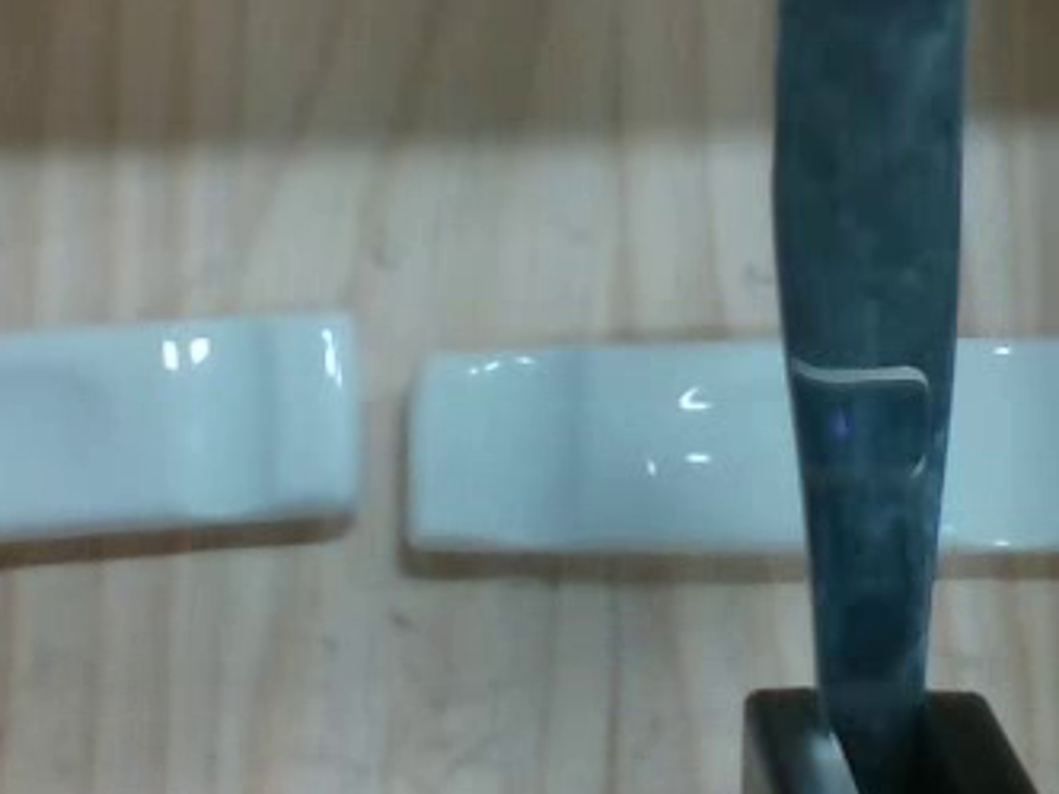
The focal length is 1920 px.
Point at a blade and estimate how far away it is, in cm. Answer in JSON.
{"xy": [872, 55], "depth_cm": 16.0}
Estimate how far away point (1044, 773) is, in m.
0.295
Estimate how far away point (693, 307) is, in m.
0.316
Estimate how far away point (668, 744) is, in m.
0.300
